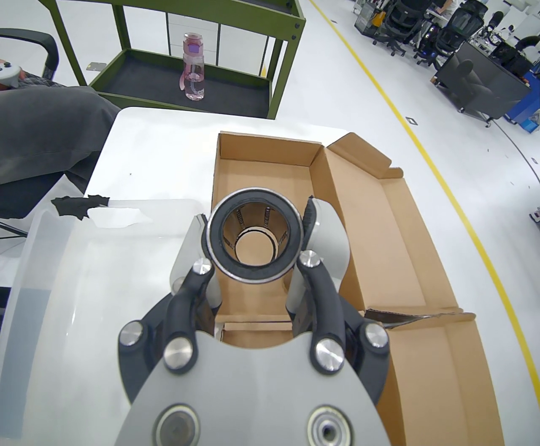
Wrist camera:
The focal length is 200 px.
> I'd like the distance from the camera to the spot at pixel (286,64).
roughly 0.55 m
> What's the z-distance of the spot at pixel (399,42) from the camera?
roughly 3.27 m
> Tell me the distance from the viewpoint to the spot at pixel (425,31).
roughly 3.05 m
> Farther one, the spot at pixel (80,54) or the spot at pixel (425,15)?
the spot at pixel (425,15)
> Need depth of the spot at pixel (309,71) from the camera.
roughly 2.04 m
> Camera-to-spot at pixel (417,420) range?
roughly 0.22 m
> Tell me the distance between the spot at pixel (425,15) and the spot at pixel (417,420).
roughly 5.02 m
